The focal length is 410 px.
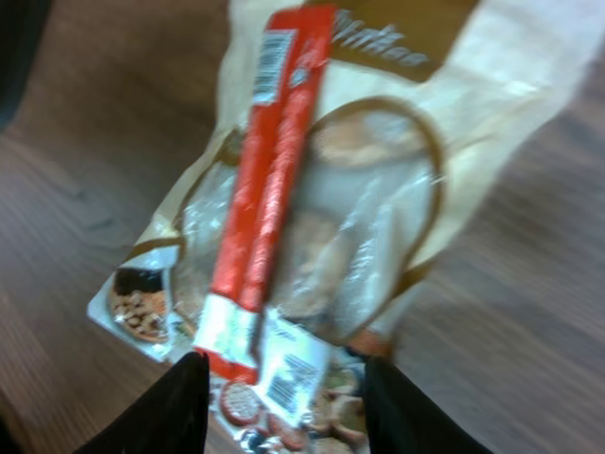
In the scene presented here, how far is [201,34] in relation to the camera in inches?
9.39

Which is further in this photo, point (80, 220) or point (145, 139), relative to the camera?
point (80, 220)

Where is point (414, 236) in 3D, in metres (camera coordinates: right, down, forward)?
(0.045, 0.004, 0.167)

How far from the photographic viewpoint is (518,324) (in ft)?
0.512

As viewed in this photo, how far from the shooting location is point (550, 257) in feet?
0.500

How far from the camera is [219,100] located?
0.735ft

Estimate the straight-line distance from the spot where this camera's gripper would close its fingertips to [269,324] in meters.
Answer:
0.074

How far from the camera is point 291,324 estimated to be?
166 millimetres

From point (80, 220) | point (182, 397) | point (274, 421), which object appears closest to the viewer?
point (182, 397)

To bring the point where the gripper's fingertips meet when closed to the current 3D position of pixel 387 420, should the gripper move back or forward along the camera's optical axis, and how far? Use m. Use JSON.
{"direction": "back", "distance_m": 0.019}

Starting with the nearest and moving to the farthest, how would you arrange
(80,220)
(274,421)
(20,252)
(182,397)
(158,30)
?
(182,397) < (274,421) < (158,30) < (80,220) < (20,252)

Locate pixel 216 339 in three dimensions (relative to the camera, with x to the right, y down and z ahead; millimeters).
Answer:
(-37, 49, 175)

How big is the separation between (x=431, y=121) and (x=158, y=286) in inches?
6.20

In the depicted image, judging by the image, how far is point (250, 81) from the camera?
19.2cm

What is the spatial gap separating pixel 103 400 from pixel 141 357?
0.048 meters

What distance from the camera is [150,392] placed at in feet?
0.236

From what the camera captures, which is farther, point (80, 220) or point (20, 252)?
point (20, 252)

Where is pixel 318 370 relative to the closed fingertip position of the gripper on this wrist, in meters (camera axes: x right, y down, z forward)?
(0.009, 0.023, 0.069)

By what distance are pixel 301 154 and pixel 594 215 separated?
0.109m

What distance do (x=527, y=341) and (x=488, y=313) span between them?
0.053 ft

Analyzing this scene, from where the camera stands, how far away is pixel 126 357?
25.5cm

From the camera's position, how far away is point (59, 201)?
29.6 centimetres

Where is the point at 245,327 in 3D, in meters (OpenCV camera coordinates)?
(-0.024, 0.041, 0.169)

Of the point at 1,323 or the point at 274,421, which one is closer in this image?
the point at 274,421

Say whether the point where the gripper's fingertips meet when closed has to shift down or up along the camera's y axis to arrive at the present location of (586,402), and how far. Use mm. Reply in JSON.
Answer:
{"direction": "down", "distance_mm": 27}

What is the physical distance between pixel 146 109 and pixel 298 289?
16.7cm

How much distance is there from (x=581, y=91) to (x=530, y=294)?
7.6 cm
